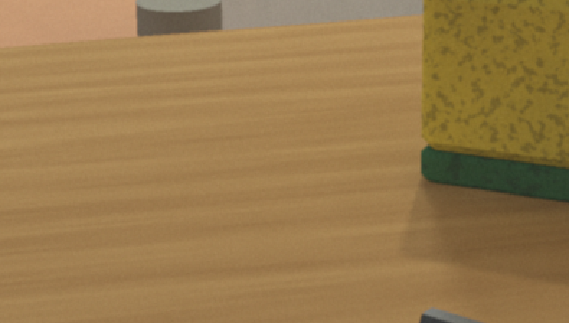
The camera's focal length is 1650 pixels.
depth from camera for the spot at pixel (x=440, y=186)
(Unit: cm) Tell me briefly.
Roughly 29.5 cm.
depth from camera for the spot at pixel (x=398, y=139)
(Unit: cm) Tell me briefly.
Roughly 31.8 cm.
depth from camera for the spot at pixel (x=404, y=247)
(Unit: cm) Tell me briefly.
Roughly 27.0 cm.
depth from camera for the spot at pixel (x=248, y=6)
(Unit: cm) Tell me briefly.
Roughly 96.1 cm.
depth from camera for the spot at pixel (x=298, y=39)
(Unit: cm) Tell me briefly.
Roughly 38.2 cm.
depth from camera for the spot at pixel (x=26, y=61)
(Unit: cm) Tell me briefly.
Roughly 37.0 cm.
distance from the spot at pixel (x=342, y=146) to the spot at pixel (x=404, y=247)? (Unit: cm) Tell me briefly.
That's roughly 4.9 cm.
Camera-to-spot at pixel (x=342, y=146) range? (Unit: cm) Tell me briefly.
Looks like 31.5 cm.
